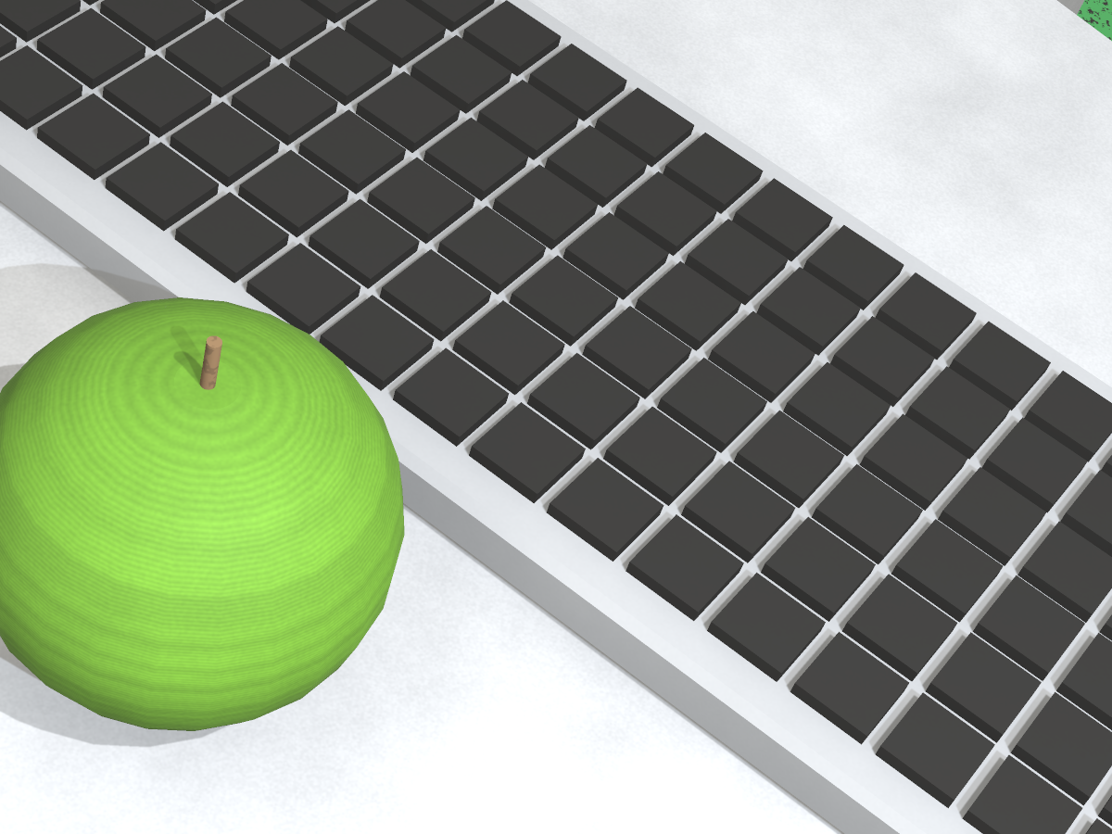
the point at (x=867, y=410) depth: 459 mm
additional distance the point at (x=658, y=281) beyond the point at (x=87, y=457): 119 mm
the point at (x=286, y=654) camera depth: 362 mm
